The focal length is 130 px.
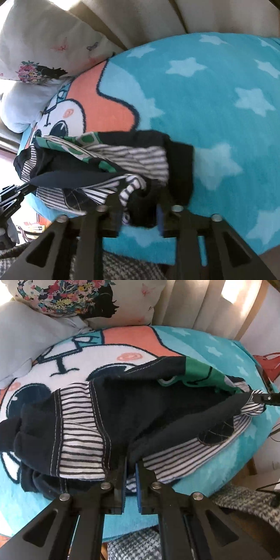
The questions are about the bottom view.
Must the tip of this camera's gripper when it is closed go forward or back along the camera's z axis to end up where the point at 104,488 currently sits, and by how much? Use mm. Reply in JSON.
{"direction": "back", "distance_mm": 58}

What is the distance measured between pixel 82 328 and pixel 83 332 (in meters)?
0.011

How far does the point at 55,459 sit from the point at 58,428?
0.031 metres

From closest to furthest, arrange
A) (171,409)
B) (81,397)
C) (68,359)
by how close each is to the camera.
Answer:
(81,397) → (171,409) → (68,359)

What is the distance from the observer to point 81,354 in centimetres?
22.2

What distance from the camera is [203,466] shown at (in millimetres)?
166

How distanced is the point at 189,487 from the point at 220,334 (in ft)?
2.038

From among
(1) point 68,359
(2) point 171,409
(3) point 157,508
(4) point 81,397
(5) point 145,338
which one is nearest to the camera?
(3) point 157,508

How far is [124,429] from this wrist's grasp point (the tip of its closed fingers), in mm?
31

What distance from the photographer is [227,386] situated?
18.3 cm

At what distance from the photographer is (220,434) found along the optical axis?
6.68 inches

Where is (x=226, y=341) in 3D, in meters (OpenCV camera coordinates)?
(0.360, -0.323, 0.391)

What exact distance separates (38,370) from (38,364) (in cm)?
2.3

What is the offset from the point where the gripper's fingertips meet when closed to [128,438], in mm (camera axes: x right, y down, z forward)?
(-2, -22, 1)

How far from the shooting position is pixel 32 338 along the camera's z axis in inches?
6.41

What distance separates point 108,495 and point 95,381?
121 millimetres

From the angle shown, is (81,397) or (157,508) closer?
(157,508)

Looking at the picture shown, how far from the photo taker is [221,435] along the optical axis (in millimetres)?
169

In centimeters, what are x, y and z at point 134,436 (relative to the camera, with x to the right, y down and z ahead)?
(-0.6, 1.7, 13.1)

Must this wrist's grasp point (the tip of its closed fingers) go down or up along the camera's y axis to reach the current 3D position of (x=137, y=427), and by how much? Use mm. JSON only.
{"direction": "up", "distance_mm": 32}

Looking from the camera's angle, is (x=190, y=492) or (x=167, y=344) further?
(x=167, y=344)

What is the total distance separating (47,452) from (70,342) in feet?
0.845

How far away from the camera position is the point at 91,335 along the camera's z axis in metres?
0.251

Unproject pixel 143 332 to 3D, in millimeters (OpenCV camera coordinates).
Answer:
(13, -220, 281)

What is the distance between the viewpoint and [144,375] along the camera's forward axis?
148mm

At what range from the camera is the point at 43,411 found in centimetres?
11.5
